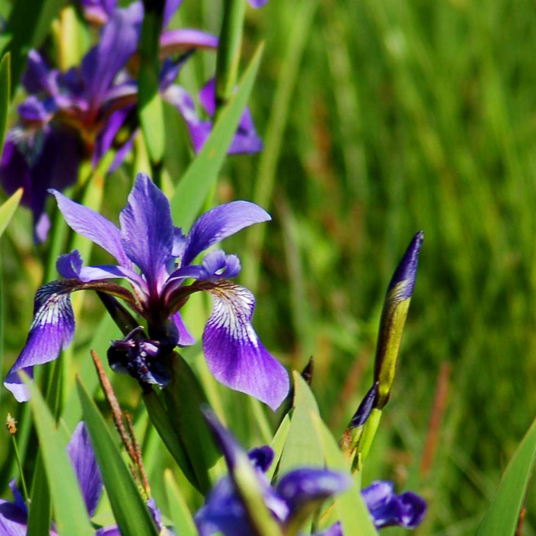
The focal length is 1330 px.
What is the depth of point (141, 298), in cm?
38.9
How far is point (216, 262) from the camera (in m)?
0.373
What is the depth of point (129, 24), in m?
0.531
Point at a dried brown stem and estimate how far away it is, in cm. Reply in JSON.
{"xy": [115, 410], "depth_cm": 36.4}
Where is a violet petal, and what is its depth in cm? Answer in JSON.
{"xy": [86, 467], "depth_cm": 38.9}
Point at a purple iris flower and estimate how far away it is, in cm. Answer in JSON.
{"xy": [158, 293], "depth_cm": 38.9}
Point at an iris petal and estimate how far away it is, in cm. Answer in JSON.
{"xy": [240, 347], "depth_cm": 36.9}
